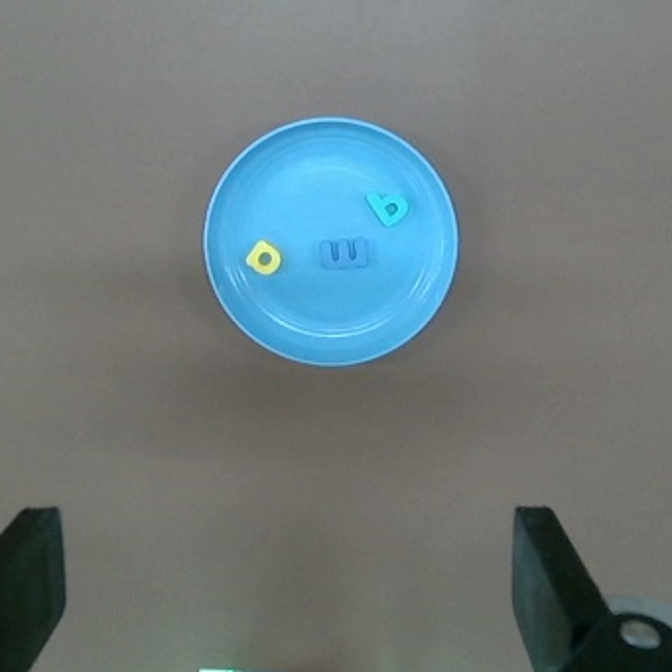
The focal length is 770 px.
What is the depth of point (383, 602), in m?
0.684
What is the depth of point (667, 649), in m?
0.101
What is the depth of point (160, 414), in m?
0.653
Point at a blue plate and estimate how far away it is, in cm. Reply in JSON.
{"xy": [296, 326], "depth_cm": 62.7}
